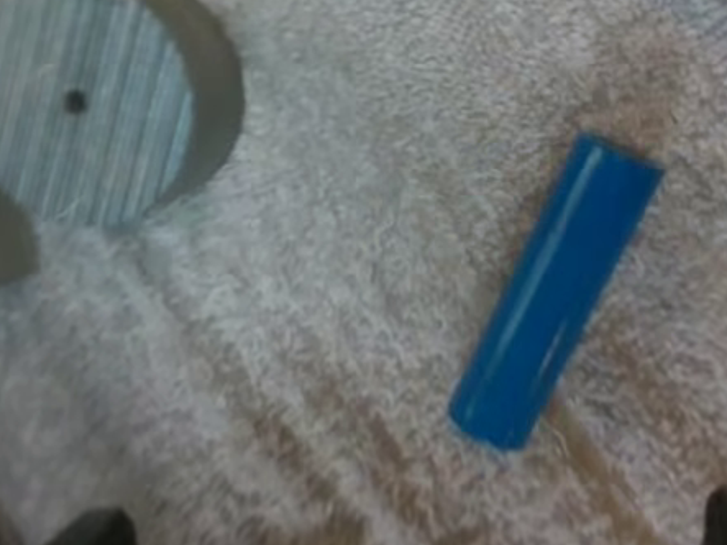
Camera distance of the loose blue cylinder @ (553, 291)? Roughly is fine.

Its depth is about 196 millimeters.

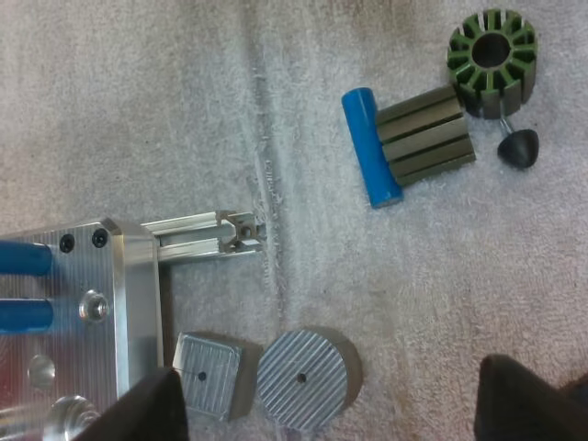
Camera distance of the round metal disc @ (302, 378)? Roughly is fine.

Its depth is about 284 millimeters.

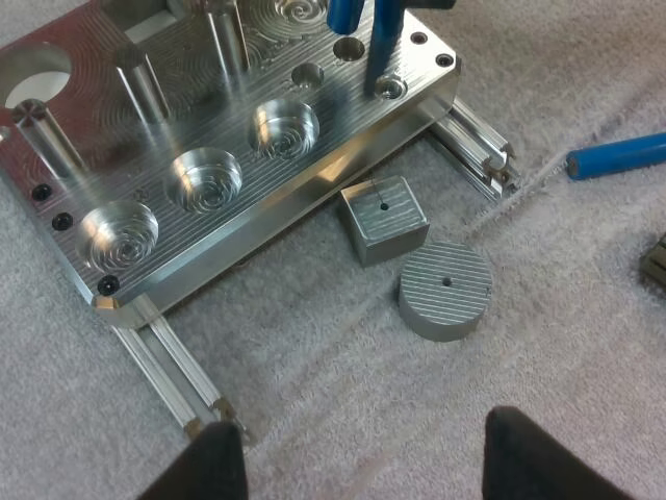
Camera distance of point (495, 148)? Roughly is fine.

Its depth is about 386 millimeters.

